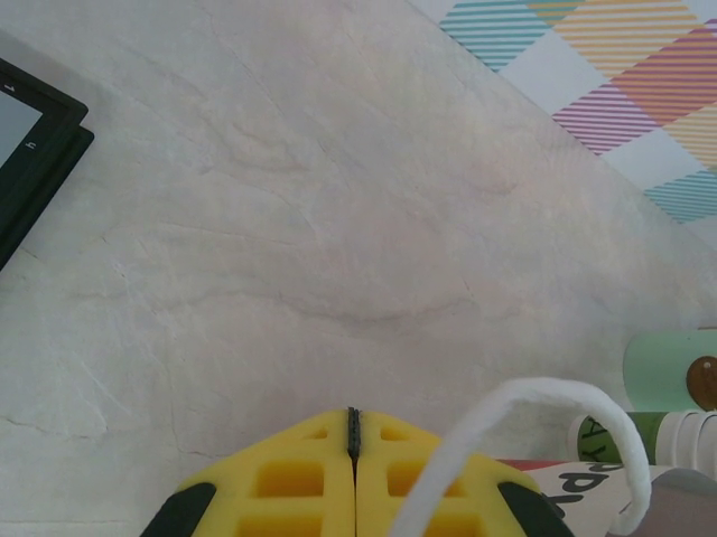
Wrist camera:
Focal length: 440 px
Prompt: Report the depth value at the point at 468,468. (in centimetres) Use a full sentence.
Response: The distance from the camera to the point at 468,468 is 6.8 cm.

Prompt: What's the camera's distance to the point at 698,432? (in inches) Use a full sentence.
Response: The distance between the lens and the point at 698,432 is 13.4 in.

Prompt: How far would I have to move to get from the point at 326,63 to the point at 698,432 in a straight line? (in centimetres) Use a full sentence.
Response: The real-world distance between the point at 326,63 and the point at 698,432 is approximately 43.8 cm.

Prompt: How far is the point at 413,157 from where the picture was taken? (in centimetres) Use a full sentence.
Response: The distance from the camera to the point at 413,157 is 42.9 cm.

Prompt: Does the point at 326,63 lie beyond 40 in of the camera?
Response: Nope

